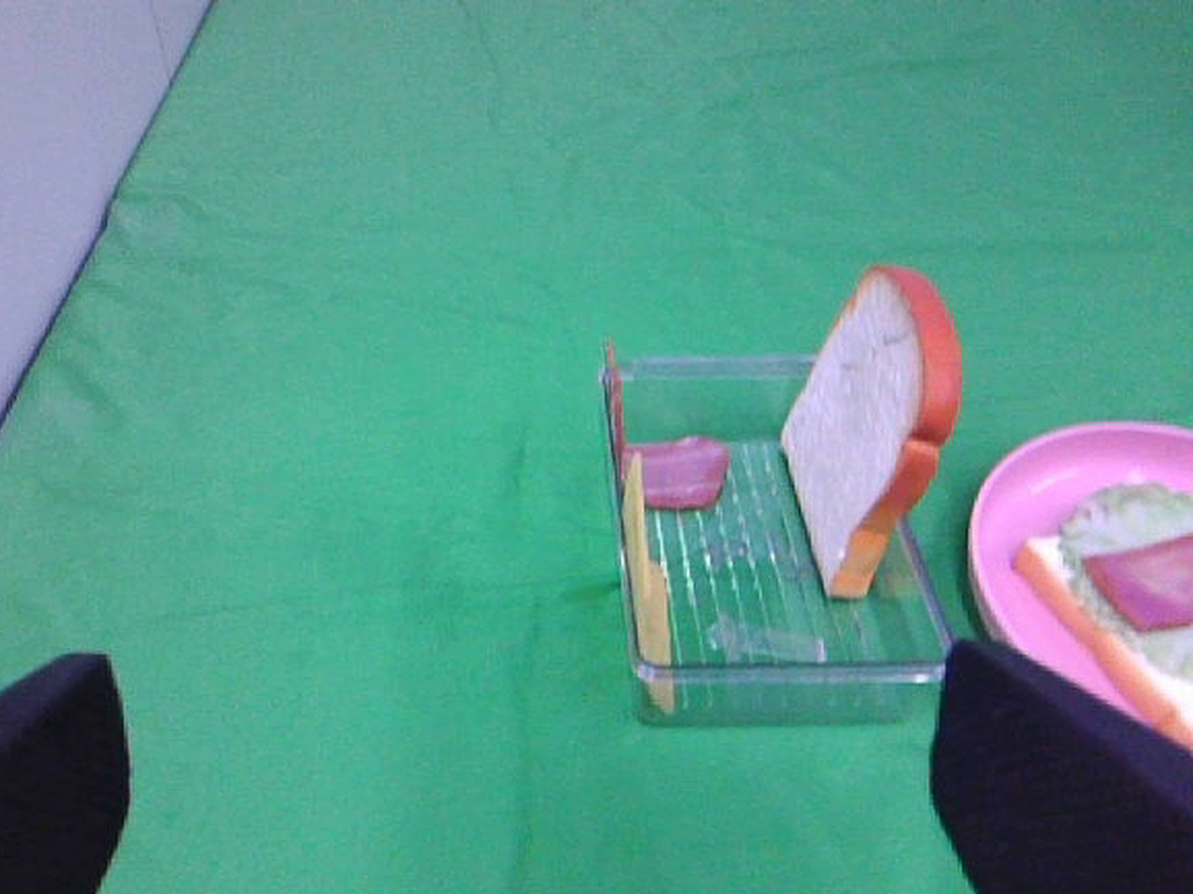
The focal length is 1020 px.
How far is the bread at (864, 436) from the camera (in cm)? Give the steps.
Real span ≈ 13.6 cm
Endpoints: (811, 543), (936, 294)
Span in the image = sqrt((936 - 811)^2 + (543 - 294)^2) = 279 px
Depth = focal length * real span / span in the image = 1020 * 13.6 / 279 = 49.7 cm
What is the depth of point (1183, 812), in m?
0.081
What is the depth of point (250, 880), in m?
0.397
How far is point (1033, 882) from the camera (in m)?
0.103
